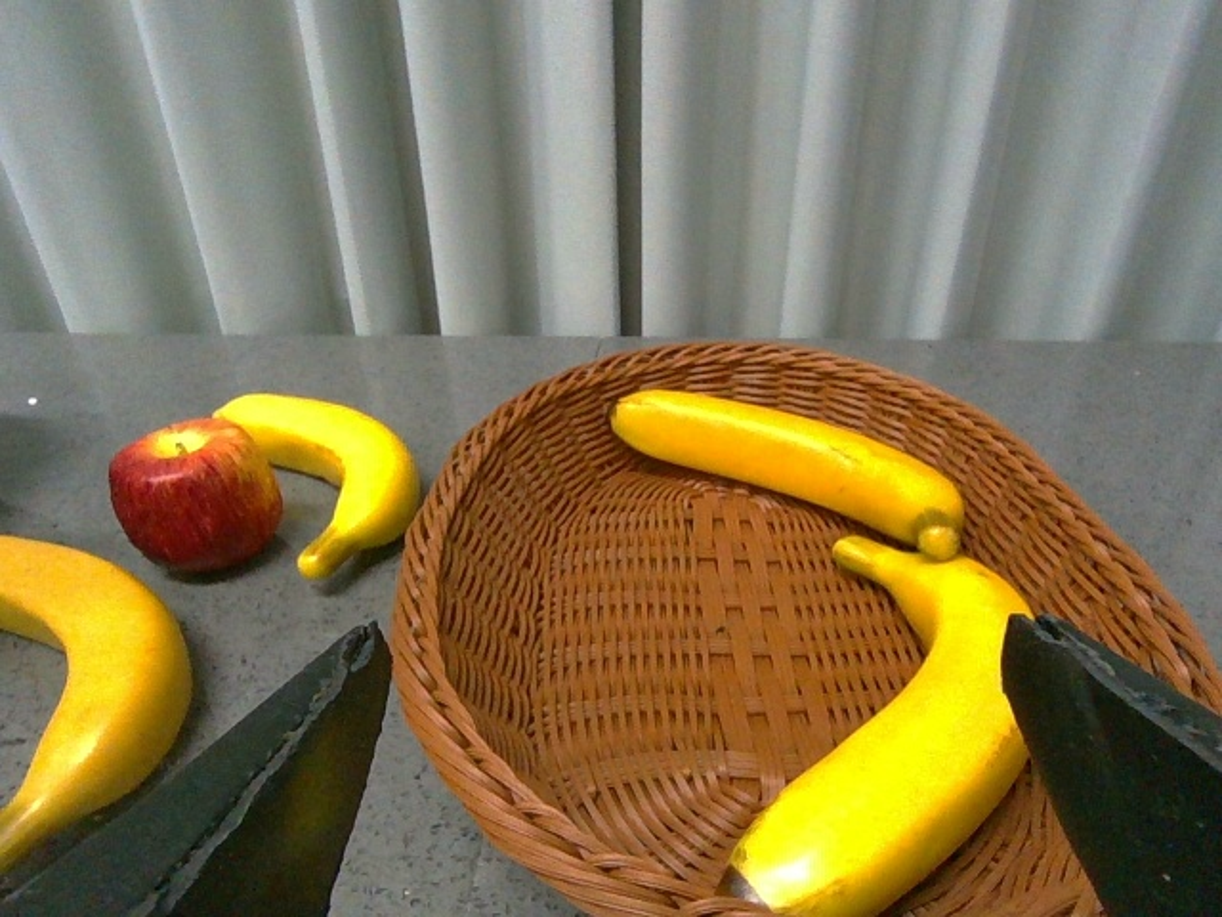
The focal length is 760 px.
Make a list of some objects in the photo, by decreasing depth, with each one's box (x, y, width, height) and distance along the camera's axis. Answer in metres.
- yellow banana: [214, 394, 206, 185]; 0.388 m
- yellow banana: [611, 390, 353, 170]; 0.349 m
- red apple: [109, 416, 174, 157]; 0.346 m
- brown wicker basket: [391, 344, 831, 573]; 0.305 m
- yellow banana: [0, 535, 191, 338]; 0.262 m
- yellow banana: [722, 537, 309, 380]; 0.203 m

